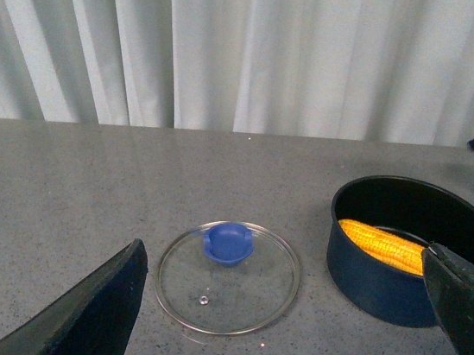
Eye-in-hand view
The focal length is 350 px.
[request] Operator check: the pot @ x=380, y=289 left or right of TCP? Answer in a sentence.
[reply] The pot @ x=380, y=289 lies to the gripper's right.
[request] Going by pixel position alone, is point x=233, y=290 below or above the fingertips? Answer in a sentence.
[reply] Point x=233, y=290 appears below the fingertips in the photo.
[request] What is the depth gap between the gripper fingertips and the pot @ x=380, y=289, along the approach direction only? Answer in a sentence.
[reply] The pot @ x=380, y=289 lies ahead of the gripper tips, along the gripper axis, by 15.8 cm.
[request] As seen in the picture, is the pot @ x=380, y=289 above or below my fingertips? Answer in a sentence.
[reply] In the picture, the pot @ x=380, y=289 is below the fingertips.
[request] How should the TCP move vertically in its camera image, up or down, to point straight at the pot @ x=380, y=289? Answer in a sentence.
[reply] As shown by the wrist cam, the gripper reaches the pot @ x=380, y=289 in aim by moving down.
